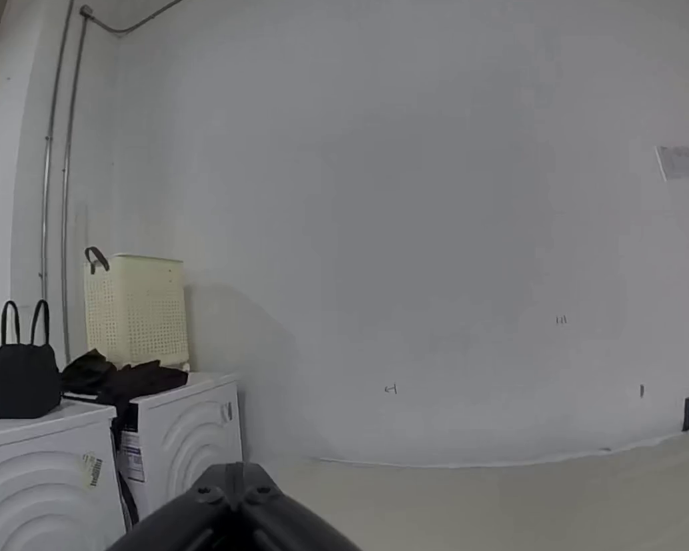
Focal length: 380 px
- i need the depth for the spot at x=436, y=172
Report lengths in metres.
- ~1.404 metres
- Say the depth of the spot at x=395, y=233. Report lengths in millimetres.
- ~1435 millimetres
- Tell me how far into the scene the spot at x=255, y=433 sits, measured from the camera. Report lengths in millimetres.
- ~1525 millimetres
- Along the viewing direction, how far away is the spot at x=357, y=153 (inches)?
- ~59.1 inches
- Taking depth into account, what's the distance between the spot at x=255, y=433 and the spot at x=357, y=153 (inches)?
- ~49.5 inches
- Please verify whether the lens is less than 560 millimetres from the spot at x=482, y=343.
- nope
